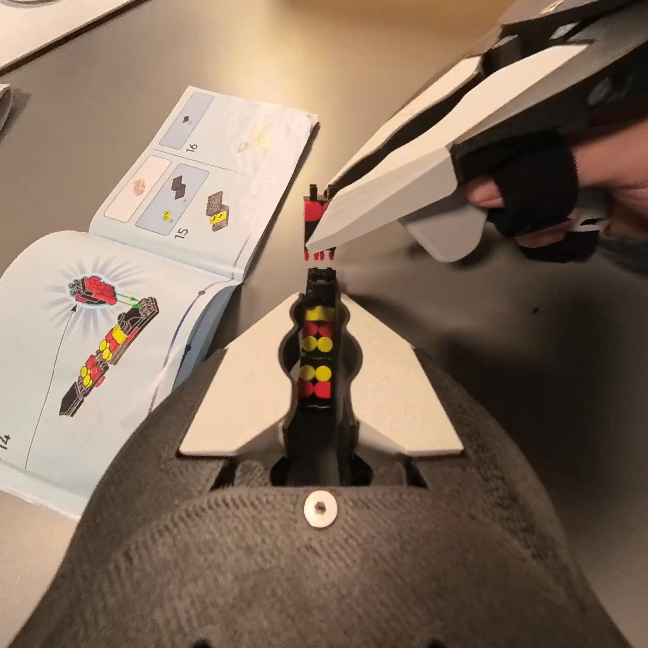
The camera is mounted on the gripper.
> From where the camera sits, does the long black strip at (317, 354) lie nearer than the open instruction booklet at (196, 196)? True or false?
True.
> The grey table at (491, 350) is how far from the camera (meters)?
0.147
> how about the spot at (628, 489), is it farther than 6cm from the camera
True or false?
True.
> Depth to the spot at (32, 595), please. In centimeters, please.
11.6
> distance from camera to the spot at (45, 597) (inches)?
1.7
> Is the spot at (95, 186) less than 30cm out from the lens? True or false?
True.
